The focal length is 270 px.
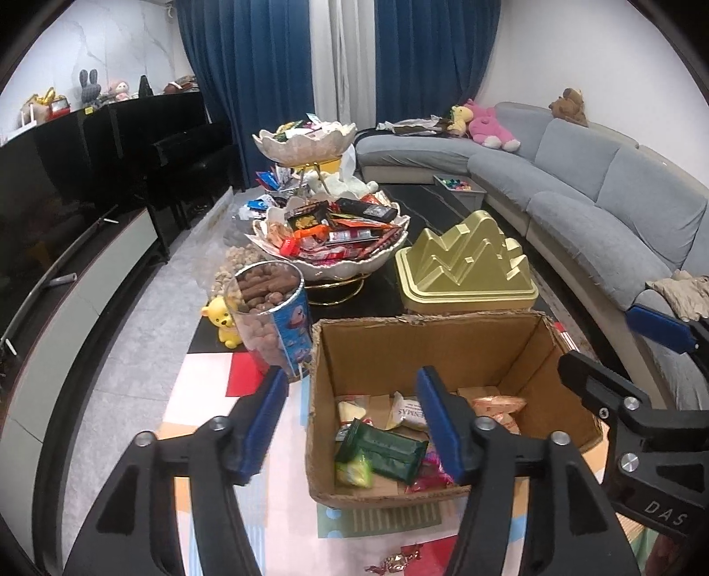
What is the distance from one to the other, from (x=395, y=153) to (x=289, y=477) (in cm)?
179.6

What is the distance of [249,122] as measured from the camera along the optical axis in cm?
191.1

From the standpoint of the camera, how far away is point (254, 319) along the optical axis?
279mm

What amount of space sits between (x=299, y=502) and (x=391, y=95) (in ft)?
8.970

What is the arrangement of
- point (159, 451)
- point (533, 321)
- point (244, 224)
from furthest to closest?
point (244, 224)
point (533, 321)
point (159, 451)

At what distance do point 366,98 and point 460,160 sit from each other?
1136mm

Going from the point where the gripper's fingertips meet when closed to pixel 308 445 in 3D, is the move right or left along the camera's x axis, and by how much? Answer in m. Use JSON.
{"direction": "left", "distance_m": 0.027}

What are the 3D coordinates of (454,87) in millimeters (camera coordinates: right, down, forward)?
(974, -2022, 1851)

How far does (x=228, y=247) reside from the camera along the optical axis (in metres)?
0.442

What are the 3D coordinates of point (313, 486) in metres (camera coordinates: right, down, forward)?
(-0.023, 0.111, 0.135)

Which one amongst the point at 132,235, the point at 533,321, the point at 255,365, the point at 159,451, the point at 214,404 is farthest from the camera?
the point at 132,235

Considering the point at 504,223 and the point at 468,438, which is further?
the point at 504,223

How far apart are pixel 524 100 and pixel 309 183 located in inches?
97.74

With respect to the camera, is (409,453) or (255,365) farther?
(255,365)

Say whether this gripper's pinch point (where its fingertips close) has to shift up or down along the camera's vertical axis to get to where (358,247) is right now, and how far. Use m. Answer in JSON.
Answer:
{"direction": "up", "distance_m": 0.120}

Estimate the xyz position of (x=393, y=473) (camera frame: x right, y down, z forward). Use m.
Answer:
(0.044, 0.180, 0.242)

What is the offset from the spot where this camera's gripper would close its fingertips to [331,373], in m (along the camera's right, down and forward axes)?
(-0.021, 0.043, 0.156)

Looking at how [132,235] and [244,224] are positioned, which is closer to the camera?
[244,224]

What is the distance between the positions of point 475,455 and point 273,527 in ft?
0.924

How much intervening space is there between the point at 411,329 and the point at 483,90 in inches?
117.13

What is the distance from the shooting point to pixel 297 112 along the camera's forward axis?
192.4 centimetres

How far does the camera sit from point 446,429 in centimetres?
7.4

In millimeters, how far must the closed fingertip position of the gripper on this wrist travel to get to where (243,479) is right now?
79

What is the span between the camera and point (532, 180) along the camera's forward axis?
1.088 m

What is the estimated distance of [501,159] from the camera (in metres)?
1.396

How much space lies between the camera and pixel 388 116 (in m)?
2.078

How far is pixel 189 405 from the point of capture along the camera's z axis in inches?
12.93
